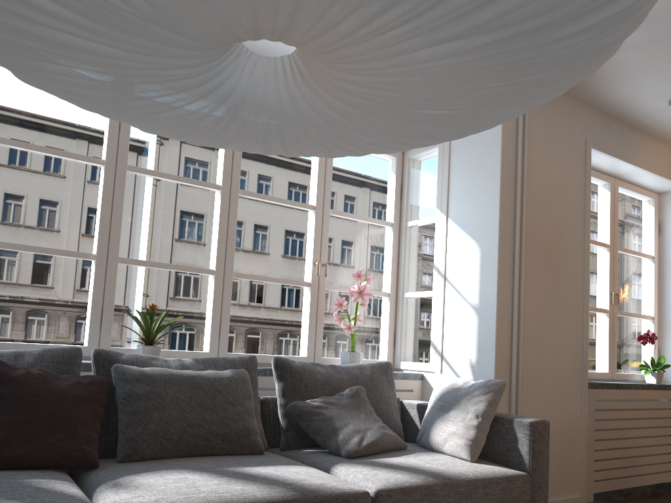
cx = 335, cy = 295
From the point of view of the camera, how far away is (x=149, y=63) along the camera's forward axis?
1.08 meters

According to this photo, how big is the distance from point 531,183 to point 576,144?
0.62m

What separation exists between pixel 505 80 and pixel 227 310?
2697 mm

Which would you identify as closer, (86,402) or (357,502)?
(357,502)

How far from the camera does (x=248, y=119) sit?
1.33 metres

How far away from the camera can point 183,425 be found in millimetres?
2496

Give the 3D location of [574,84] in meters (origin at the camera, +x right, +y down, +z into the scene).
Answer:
(0.51, -0.45, 1.24)

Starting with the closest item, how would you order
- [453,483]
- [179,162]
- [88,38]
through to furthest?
[88,38] → [453,483] → [179,162]

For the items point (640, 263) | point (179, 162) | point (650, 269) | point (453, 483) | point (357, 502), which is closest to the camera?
point (357, 502)

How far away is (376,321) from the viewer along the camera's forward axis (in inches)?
2092

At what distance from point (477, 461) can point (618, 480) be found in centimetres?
194

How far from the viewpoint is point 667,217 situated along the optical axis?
16.7 feet

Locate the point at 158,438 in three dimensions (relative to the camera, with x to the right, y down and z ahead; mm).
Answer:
(-738, 597, 2412)

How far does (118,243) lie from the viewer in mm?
3227

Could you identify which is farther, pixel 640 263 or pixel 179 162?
pixel 179 162

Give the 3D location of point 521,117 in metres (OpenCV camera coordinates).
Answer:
(1.19, -1.14, 3.71)

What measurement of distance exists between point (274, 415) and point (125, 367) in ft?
2.84

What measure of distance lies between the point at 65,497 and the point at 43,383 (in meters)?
0.66

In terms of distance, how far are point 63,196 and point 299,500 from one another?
57.5m

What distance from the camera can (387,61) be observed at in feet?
3.37

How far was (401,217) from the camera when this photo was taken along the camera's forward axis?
4382mm

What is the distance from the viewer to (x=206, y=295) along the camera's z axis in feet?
173

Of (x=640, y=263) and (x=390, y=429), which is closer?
(x=390, y=429)
